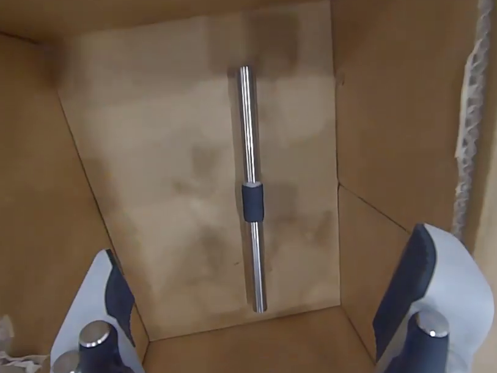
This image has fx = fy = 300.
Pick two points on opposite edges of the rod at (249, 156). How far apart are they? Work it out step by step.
Actual size ≈ 23.2 cm
Endpoints: (242, 66), (261, 312)
Apparent size = √((261 − 242)² + (312 − 66)²) = 247 px
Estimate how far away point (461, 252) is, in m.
0.090
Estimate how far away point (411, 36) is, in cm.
13.8
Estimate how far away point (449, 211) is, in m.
0.137
